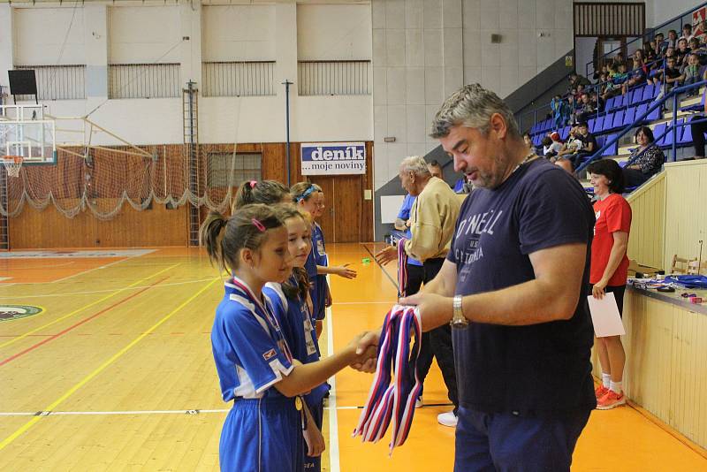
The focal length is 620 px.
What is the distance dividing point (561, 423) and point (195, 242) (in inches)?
734

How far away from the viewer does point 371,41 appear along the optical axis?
1898 cm

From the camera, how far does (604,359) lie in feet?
14.6

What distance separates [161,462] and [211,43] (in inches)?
681

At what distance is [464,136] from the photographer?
180 cm

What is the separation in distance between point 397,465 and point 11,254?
17.6 metres

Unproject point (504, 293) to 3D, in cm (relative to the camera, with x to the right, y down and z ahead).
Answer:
(40, 15, 165)

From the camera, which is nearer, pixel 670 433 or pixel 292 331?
pixel 292 331

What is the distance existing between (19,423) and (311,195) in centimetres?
260

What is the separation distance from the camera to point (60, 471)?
140 inches

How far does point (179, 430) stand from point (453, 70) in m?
16.5

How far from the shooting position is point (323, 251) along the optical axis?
486 centimetres

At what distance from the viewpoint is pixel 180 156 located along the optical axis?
62.0ft

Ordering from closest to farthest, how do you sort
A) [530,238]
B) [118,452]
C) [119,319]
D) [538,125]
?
[530,238]
[118,452]
[119,319]
[538,125]

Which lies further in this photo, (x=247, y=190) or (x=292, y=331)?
(x=247, y=190)

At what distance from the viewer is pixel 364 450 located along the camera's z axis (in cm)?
381

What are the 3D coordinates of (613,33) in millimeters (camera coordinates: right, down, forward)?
(8067, -6286, 19219)

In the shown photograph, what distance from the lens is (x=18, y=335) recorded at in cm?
722

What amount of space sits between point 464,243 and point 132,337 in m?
5.95

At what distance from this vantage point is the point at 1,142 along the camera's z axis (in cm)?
1580

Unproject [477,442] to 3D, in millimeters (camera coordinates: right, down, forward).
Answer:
(385, 640, 1923)

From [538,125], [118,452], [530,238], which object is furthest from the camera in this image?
[538,125]

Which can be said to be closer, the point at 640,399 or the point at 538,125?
the point at 640,399
